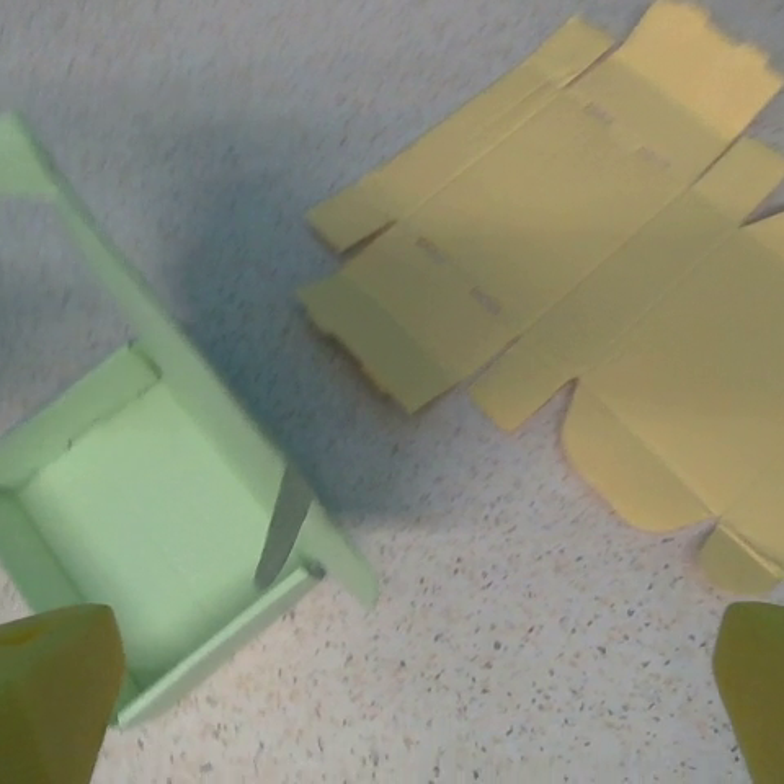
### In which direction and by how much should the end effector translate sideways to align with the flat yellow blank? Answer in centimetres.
right by 11.8

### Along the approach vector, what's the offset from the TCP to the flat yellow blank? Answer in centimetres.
29.0

